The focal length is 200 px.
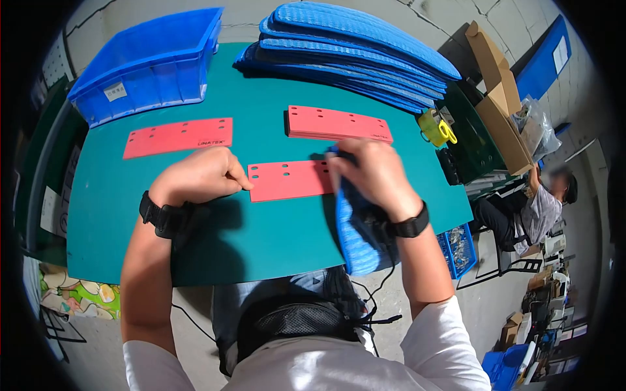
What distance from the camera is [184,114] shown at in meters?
0.34

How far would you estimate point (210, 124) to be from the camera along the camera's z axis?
301 millimetres

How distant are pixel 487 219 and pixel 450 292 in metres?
1.24

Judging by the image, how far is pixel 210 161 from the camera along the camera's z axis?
0.635 ft

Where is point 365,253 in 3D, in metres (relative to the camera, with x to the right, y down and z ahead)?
(0.072, 0.085, 0.291)

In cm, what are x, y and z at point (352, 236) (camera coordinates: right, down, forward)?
(4.9, 5.7, 28.4)

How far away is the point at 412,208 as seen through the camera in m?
0.22

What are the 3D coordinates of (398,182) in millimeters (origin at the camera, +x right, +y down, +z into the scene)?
(97, -18, 229)

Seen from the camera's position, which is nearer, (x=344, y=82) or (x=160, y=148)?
(x=160, y=148)

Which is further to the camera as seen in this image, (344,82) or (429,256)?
(344,82)

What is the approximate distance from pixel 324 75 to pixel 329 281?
0.51 metres

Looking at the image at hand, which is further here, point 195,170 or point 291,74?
point 291,74

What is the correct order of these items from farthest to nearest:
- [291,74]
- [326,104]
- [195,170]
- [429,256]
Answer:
[326,104]
[291,74]
[429,256]
[195,170]

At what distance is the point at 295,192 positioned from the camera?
311 millimetres

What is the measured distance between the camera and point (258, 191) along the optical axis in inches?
11.63

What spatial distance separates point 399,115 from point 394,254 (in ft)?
1.30

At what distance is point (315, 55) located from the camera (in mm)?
327

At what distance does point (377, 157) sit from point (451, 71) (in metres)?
0.45

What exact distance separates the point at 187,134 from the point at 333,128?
10.44 inches

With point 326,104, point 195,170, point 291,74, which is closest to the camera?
point 195,170

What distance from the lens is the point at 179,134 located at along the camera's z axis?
27.3cm

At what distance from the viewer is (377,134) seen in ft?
1.28

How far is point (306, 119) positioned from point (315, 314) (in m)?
0.35
